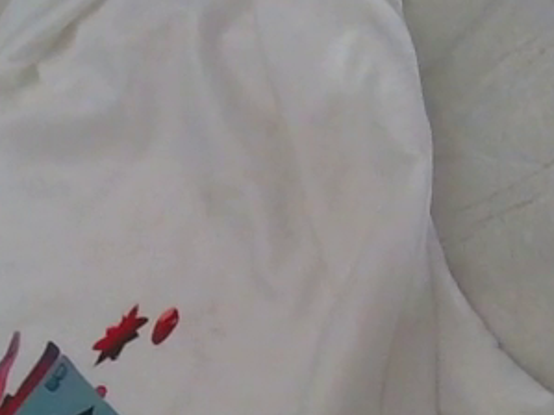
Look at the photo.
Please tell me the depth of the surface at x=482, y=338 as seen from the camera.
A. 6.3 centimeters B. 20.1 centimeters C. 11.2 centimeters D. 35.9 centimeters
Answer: B
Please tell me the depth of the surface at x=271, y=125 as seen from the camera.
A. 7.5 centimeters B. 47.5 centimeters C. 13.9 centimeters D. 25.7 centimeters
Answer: D
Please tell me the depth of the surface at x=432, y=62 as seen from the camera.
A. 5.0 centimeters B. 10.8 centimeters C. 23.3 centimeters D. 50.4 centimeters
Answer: C
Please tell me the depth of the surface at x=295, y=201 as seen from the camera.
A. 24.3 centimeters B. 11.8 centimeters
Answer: A
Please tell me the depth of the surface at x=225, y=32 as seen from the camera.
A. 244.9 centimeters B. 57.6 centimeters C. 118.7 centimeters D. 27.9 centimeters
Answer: D
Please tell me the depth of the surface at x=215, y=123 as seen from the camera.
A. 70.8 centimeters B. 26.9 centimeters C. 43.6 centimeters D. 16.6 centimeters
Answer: B
